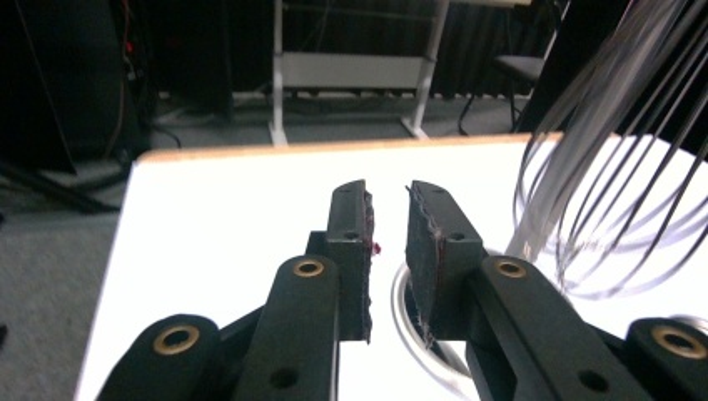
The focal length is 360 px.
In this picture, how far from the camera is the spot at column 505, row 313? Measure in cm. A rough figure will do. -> Around 6 cm.
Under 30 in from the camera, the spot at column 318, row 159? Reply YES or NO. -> YES
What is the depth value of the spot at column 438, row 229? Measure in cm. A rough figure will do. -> I'd estimate 8 cm.
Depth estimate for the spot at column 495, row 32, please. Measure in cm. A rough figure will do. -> Roughly 214 cm from the viewpoint.
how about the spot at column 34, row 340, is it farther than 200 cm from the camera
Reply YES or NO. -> NO
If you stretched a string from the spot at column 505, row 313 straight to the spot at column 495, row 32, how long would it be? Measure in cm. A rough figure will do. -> Estimated: 245 cm.
